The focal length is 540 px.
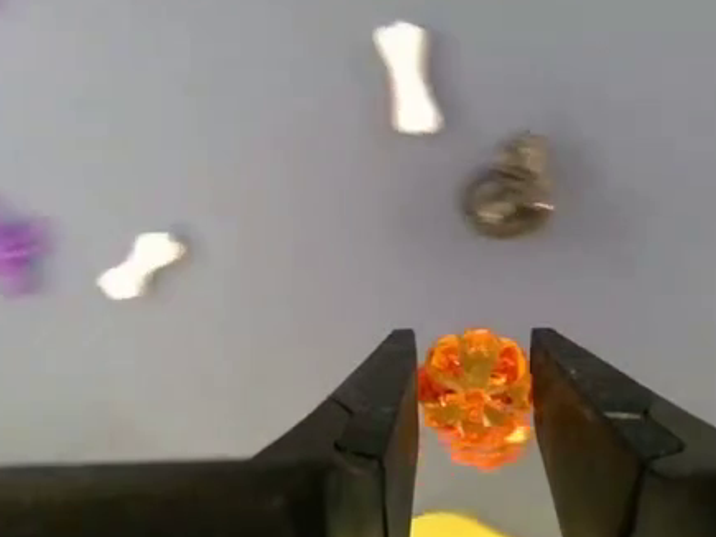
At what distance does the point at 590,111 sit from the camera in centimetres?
12.0

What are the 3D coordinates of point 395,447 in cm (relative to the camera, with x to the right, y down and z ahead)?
(0.5, 2.4, 7.1)

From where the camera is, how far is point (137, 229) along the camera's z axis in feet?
0.55

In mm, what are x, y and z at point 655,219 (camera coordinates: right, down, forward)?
(72, -12, 121)

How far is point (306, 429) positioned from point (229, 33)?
113mm

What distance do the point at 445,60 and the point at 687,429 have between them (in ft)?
0.32

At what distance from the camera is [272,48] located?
5.52 inches

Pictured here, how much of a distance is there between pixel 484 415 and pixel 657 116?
80 mm

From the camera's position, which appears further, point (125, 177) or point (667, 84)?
point (125, 177)

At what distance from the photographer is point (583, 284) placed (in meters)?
0.13

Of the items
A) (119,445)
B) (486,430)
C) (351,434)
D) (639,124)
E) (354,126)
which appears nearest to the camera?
(351,434)

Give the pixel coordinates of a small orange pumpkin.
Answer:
(474, 399)

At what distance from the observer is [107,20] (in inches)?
6.00

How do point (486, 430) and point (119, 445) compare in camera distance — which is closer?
point (486, 430)

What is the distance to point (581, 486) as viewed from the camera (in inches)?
2.97

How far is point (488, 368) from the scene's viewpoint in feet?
0.32

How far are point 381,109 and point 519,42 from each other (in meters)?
0.04

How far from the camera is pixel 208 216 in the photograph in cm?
15.9
